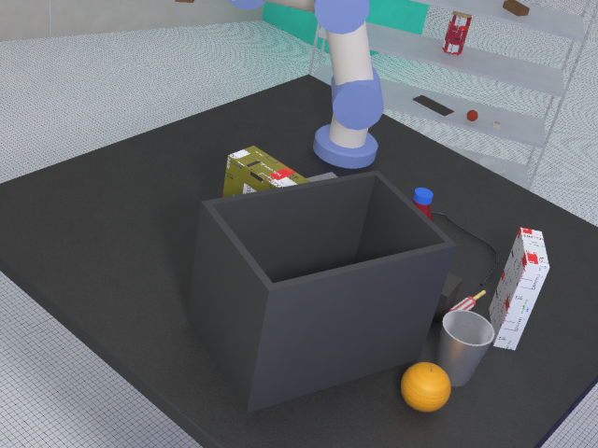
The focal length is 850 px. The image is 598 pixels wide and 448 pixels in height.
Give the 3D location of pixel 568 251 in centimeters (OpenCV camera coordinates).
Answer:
(51.3, 5.2, 162.6)

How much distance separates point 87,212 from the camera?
1.481 meters

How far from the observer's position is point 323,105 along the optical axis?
6.415 feet

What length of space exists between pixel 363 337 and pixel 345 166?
0.600 metres

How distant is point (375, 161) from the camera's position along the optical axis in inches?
70.26

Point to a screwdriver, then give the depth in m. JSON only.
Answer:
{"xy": [467, 302], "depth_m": 1.414}

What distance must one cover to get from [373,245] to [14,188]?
2.116 ft

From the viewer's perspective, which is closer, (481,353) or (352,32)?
(481,353)

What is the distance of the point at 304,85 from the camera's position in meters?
2.026

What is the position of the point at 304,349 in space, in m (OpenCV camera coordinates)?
(0.007, 0.169, 1.149)

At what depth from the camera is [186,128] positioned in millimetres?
1772

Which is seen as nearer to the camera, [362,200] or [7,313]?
[362,200]

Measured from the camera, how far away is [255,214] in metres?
1.226

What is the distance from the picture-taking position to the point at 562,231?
5.519ft

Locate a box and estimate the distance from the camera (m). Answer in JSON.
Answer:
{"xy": [519, 287], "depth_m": 1.295}

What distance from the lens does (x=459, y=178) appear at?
178.4 cm

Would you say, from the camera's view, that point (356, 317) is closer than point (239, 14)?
Yes

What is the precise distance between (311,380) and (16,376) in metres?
1.055

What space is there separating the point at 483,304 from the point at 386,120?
2.068 feet
